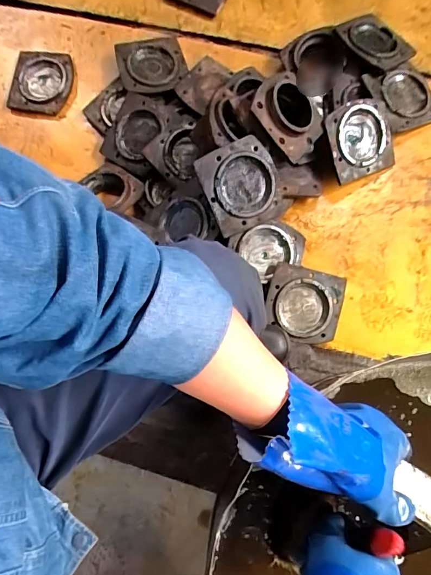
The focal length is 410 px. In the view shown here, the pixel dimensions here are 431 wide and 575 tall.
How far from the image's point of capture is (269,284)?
86.6 centimetres

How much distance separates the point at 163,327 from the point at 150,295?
24 millimetres

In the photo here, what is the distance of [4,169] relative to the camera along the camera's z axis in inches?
9.35

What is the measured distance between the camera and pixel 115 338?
279mm

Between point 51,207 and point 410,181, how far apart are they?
97.1 centimetres

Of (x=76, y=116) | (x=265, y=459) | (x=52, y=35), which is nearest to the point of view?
(x=265, y=459)

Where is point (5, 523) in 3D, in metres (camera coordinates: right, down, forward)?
(-0.145, 0.164, 0.260)

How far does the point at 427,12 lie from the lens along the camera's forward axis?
1234 millimetres

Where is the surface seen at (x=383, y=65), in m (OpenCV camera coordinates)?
(0.424, -0.541, 1.112)

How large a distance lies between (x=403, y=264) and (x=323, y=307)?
0.729 feet

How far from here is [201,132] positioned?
1.004m

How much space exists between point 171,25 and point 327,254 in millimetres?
1126

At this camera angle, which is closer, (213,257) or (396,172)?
(213,257)

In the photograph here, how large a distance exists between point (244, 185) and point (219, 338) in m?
0.635

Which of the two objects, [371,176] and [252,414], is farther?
[371,176]

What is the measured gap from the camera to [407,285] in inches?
35.44

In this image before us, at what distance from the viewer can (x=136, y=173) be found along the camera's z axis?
1.077 metres

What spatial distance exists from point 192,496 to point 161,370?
556 millimetres

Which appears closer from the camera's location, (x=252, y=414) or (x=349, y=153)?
(x=252, y=414)

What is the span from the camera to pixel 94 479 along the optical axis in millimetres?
769

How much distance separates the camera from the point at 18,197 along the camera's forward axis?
0.233 metres

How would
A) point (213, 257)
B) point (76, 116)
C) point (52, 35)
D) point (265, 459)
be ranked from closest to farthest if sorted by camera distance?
1. point (265, 459)
2. point (213, 257)
3. point (76, 116)
4. point (52, 35)

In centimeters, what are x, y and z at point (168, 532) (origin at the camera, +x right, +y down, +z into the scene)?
(-9.0, 47.5, 72.1)
